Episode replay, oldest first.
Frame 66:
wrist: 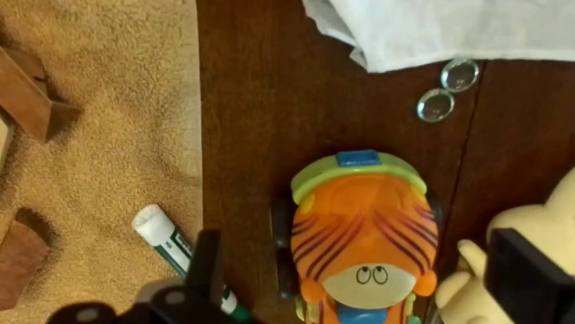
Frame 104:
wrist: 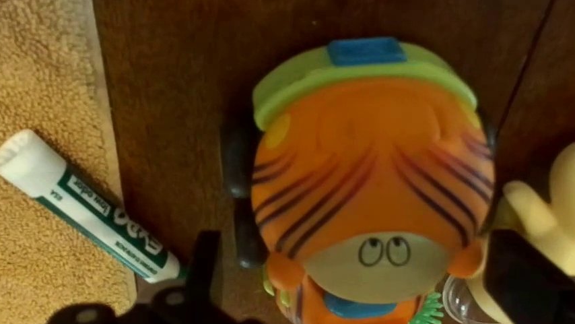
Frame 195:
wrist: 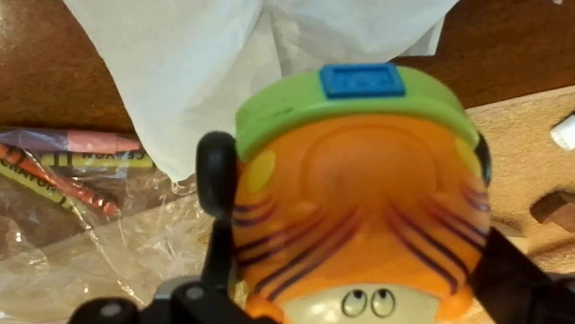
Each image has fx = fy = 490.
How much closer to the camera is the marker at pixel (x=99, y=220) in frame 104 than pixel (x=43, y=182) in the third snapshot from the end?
85 mm
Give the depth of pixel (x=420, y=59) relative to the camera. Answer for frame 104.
roughly 149 mm
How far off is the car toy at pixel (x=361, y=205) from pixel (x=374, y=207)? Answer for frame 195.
roughly 3 mm
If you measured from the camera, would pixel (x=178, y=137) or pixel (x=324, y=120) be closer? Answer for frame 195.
pixel (x=324, y=120)
